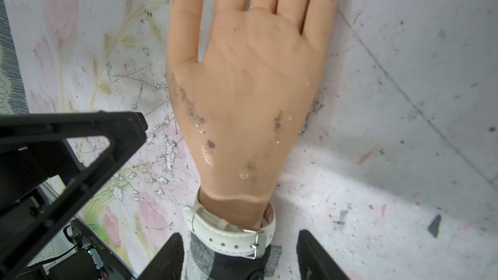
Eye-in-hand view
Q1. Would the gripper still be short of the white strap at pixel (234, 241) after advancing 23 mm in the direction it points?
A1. nope

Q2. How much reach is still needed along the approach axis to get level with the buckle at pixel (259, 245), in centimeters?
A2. 1.2 cm

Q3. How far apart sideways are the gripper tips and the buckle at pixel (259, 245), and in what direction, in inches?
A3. right by 0.5 in

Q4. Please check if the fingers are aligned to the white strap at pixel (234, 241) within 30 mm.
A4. yep

